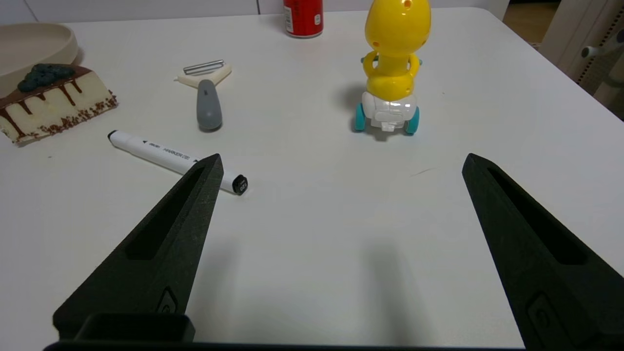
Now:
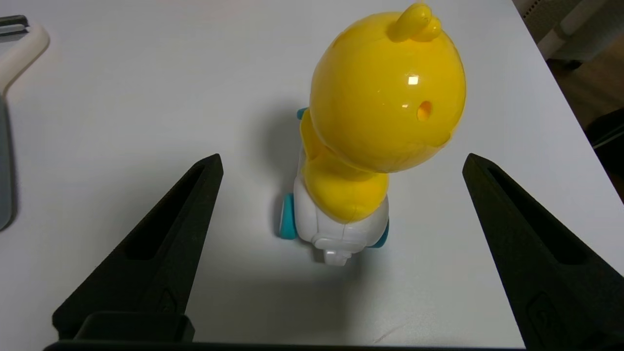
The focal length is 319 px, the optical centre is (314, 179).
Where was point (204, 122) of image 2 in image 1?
[309, 93]
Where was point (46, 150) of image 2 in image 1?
[231, 105]
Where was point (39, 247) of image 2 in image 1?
[231, 135]
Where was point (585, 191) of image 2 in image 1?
[585, 116]
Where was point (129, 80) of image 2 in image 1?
[269, 81]
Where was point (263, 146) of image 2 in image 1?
[344, 101]
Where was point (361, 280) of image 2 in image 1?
[407, 149]
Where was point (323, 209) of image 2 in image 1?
[378, 95]
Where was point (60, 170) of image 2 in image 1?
[239, 111]
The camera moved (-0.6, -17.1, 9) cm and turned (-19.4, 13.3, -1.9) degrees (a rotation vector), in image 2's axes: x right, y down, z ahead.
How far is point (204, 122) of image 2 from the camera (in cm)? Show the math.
Match in image 1: (309, 93)
Lens distortion: small
Without the rotation = (309, 93) rotated by (19.4, -13.3, 1.9) degrees = (230, -48)
Disparity in y = -48 - 122 = -170 px
Pixels from centre = -48 - 179 = -227 px
Depth = (focal length · move down - pixels from centre · move ahead) / disparity = (319 · (-17.1) - (-227) · 9) / (-170) = (-5454.9 - (-2043)) / (-170) = -3411.9 / (-170) = 20.1 cm
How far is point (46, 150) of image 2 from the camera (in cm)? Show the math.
Match in image 1: (231, 105)
Lens distortion: small
Without the rotation = (231, 105) rotated by (19.4, -13.3, 1.9) degrees = (128, -46)
Disparity in y = -46 - 150 = -196 px
Pixels from centre = -46 - 179 = -225 px
Depth = (focal length · move down - pixels from centre · move ahead) / disparity = (319 · (-17.1) - (-225) · 9) / (-196) = (-5454.9 - (-2025)) / (-196) = -3429.9 / (-196) = 17.5 cm
